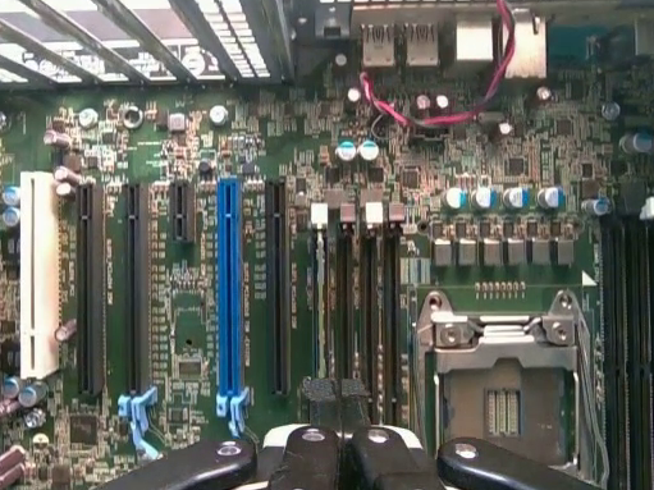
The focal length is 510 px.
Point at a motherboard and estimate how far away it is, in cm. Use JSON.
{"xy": [219, 250], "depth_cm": 21.5}
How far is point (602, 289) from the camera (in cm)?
22.0
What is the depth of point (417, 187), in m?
0.222
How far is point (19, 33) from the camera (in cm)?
16.1
